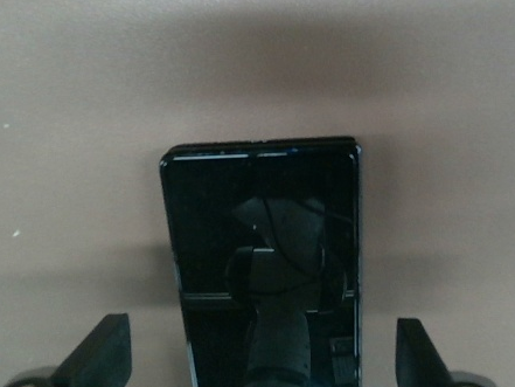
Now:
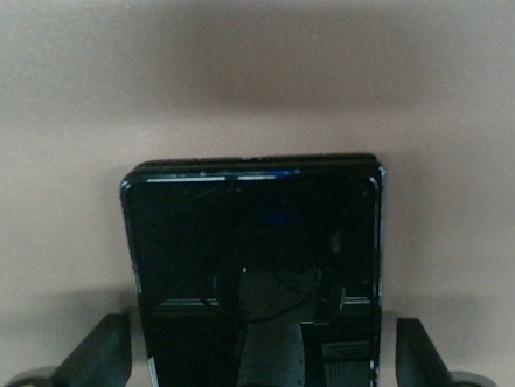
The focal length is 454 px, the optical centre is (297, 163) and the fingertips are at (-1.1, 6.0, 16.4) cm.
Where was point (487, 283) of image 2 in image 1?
[449, 243]
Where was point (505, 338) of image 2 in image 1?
[464, 293]
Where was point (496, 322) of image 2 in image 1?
[457, 279]
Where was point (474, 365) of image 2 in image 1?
[440, 317]
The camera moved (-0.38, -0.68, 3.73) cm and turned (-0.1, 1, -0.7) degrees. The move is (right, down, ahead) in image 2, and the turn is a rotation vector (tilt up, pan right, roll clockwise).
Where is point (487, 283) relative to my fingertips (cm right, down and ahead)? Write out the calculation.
Match in image 1: (449, 243)
Lens distortion: small
With the camera's turn undone = (449, 243) rotated by (0.1, -1, 0.7) degrees = (439, 244)
Shift in x = 439 - 487 = -48 px
Pixels from centre = 439 - 297 = 142 px
Depth = (focal length · move right - pixels from centre · move ahead) / shift = (454 · (-0.38) - 142 · 3.73) / (-48) = (-172.52 - 529.66) / (-48) = -702.18 / (-48) = 14.6 cm
Right of the camera = (x - centre x) · depth / focal length = (487 - 297) · 14.6 / 454 = 6.1 cm
Down from the camera = (y - centre y) · depth / focal length = (283 - 163) · 14.6 / 454 = 3.9 cm
From the fingertips = (right, down, depth) - fingertips = (6.1, 3.9, 14.6) - (-1.1, 6.0, 16.4) = (7.2, -2.1, -1.8) cm
If I closed now, would that point be between the fingertips? no
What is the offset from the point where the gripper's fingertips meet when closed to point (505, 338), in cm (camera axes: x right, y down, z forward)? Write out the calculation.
Match in image 1: (464, 293)
Lens distortion: small
With the camera's turn undone = (464, 293) rotated by (0.1, -1, 0.7) degrees = (453, 293)
Shift in x = 453 - 505 = -52 px
Pixels from centre = 453 - 297 = 156 px
Depth = (focal length · move right - pixels from centre · move ahead) / shift = (454 · (-0.38) - 156 · 3.73) / (-52) = (-172.52 - 581.88) / (-52) = -754.4 / (-52) = 14.5 cm
Right of the camera = (x - centre x) · depth / focal length = (505 - 297) · 14.5 / 454 = 6.6 cm
Down from the camera = (y - centre y) · depth / focal length = (338 - 163) · 14.5 / 454 = 5.6 cm
From the fingertips = (right, down, depth) - fingertips = (6.6, 5.6, 14.5) - (-1.1, 6.0, 16.4) = (7.7, -0.4, -1.9) cm
If I closed now, would that point be between the fingertips? no
